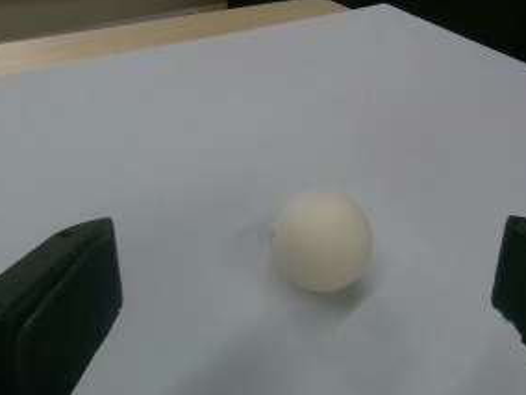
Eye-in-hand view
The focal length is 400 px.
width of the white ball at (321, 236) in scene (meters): 0.037
